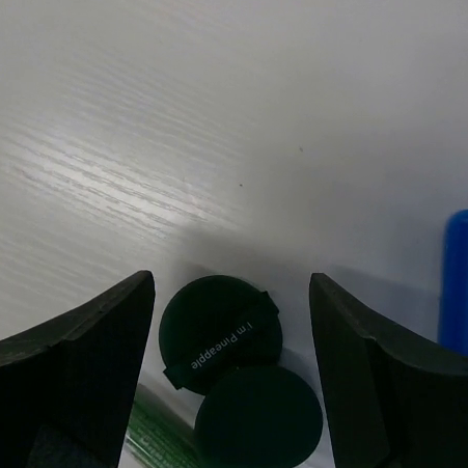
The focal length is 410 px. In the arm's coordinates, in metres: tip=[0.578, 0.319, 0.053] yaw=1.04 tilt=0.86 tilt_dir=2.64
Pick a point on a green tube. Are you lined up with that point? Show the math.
Green tube: at (157, 441)
Spot straight below the gripper: (233, 274)
Gap right in the picture ≈ -0.030 m
Gap up in the picture ≈ -0.067 m
Picture right, in the arm's axes = (cos(yaw), sin(yaw)) = (cos(1.04), sin(1.04)) = (0.506, 0.862)
Picture up, in the arm's axes = (-sin(yaw), cos(yaw)) = (-0.862, 0.506)
Move = gap right × picture right + gap up × picture up = -0.030 × (0.506, 0.862) + (-0.067) × (-0.862, 0.506) = (0.043, -0.060) m
Target = tip + move = (0.578, 0.319) + (0.043, -0.060) = (0.621, 0.259) m
Length of the move = √(0.043² + (-0.060)²) = 0.074 m
Lined up (within 0.02 m)? 0.074 ≥ 0.02, so no
